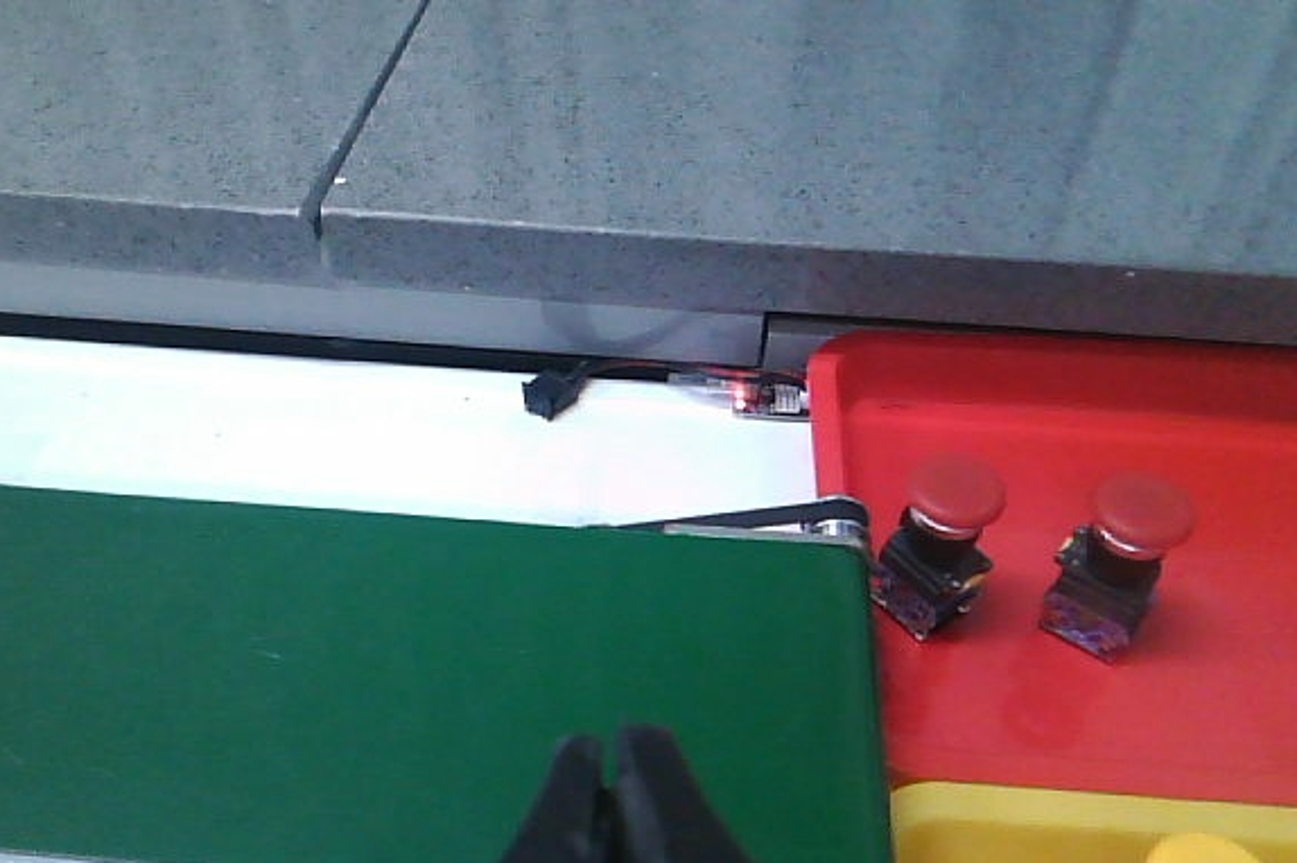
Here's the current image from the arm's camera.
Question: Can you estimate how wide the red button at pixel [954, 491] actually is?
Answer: about 1.4 inches

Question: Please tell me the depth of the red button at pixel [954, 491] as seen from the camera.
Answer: about 16.8 inches

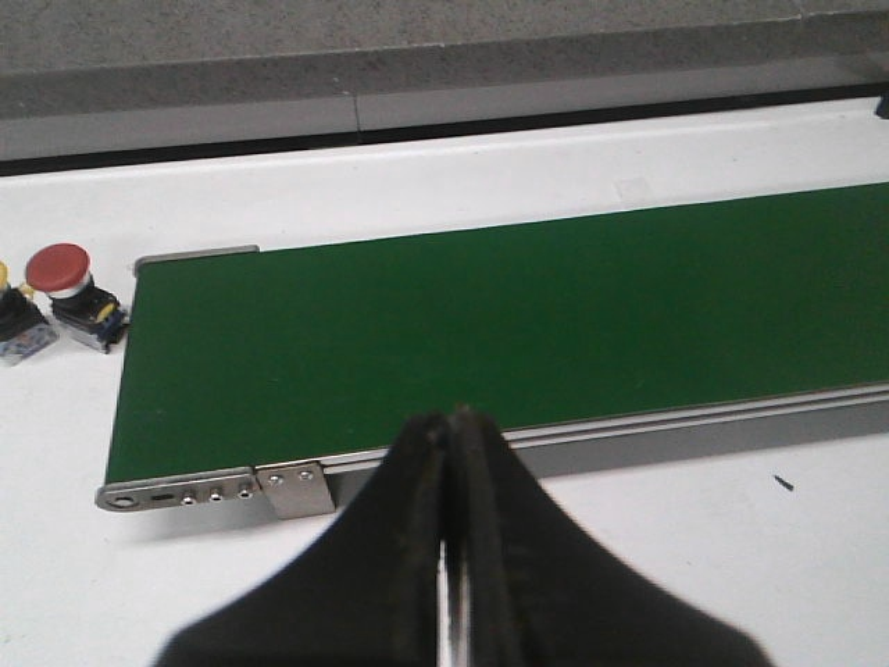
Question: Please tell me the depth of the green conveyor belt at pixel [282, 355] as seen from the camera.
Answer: about 15.6 inches

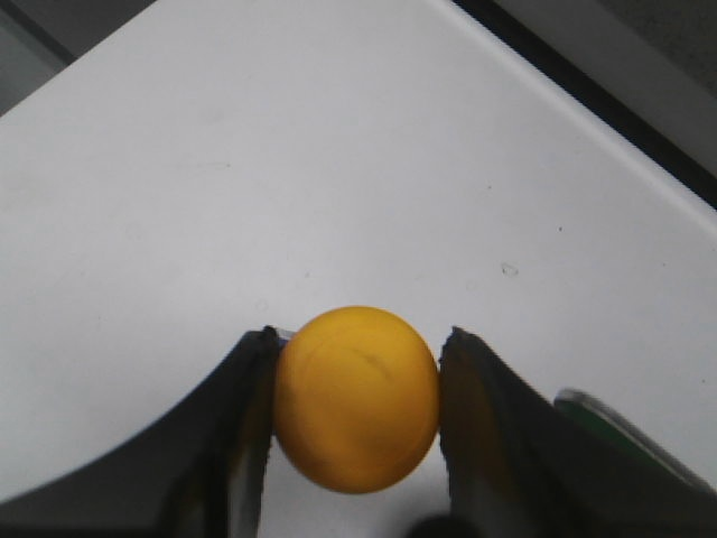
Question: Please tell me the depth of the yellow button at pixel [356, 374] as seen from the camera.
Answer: about 4.6 inches

